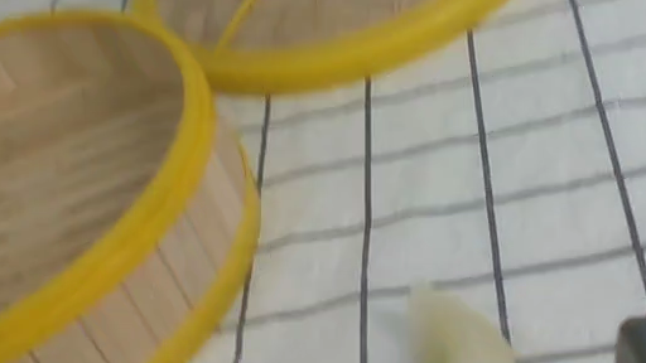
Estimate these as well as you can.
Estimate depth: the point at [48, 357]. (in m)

0.375

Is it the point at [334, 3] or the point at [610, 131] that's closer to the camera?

point at [610, 131]

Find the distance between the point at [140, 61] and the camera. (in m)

0.502

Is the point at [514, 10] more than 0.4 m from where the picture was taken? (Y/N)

Y

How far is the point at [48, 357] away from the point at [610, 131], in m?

0.221

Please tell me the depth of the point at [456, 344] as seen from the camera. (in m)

0.348

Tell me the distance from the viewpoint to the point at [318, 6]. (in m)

0.527

